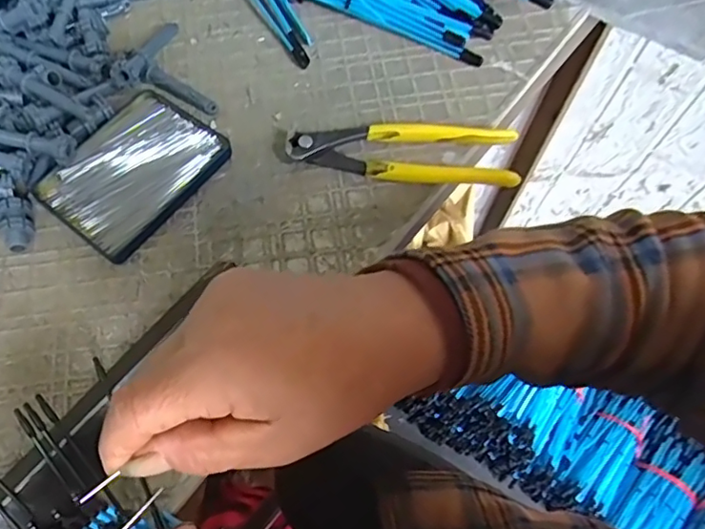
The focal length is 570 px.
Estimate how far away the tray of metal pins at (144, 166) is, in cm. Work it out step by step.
Opposite edges: (74, 231), (192, 114)
Actual size across the line of sight ≈ 12.8 cm
Size in the image = √((192 − 74)² + (231 − 114)²) = 166 px
Depth = focal length × actual size / size in the image = 570 × 12.8 / 166 = 44.0 cm
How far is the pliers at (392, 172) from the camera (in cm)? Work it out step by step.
Opposite edges: (294, 160), (511, 170)
Actual size across the line of sight ≈ 16.1 cm
Size in the image = √((511 − 294)² + (170 − 160)²) = 217 px
Depth = focal length × actual size / size in the image = 570 × 16.1 / 217 = 42.3 cm
